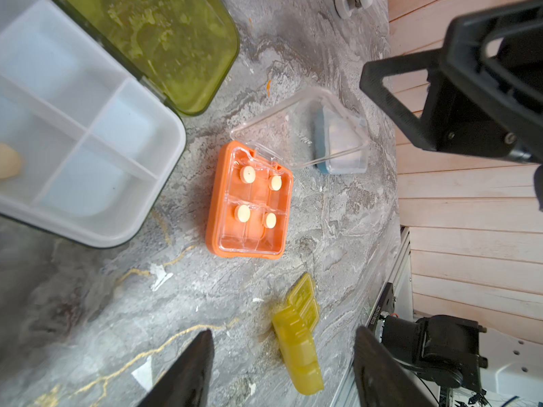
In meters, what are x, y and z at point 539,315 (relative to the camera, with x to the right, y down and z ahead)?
(0.634, 0.246, 0.498)

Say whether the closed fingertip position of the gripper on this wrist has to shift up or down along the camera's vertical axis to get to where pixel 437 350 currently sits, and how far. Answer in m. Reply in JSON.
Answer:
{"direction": "down", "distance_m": 0.150}

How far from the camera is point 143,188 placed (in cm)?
10.7

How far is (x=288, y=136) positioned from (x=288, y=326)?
0.149 m

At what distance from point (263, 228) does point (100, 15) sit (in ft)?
0.425

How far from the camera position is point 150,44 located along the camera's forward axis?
11.9cm

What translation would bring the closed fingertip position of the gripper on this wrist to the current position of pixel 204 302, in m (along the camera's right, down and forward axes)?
(-0.047, 0.007, 0.052)

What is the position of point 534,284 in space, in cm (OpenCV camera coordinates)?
(60.3, 17.3, 48.6)

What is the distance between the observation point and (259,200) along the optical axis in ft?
0.531

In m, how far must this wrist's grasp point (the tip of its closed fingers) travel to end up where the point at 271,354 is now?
0.122

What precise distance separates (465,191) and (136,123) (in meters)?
0.655

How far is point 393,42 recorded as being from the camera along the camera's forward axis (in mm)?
500

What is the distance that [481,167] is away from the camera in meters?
0.478

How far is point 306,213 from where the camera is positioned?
0.754ft

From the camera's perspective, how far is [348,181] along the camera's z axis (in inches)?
11.93

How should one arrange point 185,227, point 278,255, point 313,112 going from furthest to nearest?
point 313,112, point 278,255, point 185,227

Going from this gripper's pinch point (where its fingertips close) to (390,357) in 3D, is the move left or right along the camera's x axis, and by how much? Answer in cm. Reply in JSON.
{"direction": "right", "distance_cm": 3.4}

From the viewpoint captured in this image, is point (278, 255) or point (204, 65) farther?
point (278, 255)

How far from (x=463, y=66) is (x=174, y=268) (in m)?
0.157

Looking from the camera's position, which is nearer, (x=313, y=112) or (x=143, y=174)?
(x=143, y=174)

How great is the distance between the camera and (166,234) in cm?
12.8

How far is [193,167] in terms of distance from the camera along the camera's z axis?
0.455 feet

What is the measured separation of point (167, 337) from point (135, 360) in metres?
0.016

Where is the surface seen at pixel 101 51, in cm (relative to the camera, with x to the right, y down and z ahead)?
(-6.7, -5.6, 9.5)

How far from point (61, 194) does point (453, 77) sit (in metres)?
0.158

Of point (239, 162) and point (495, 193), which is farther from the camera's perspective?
point (495, 193)

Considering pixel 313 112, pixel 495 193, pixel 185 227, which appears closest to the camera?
pixel 185 227
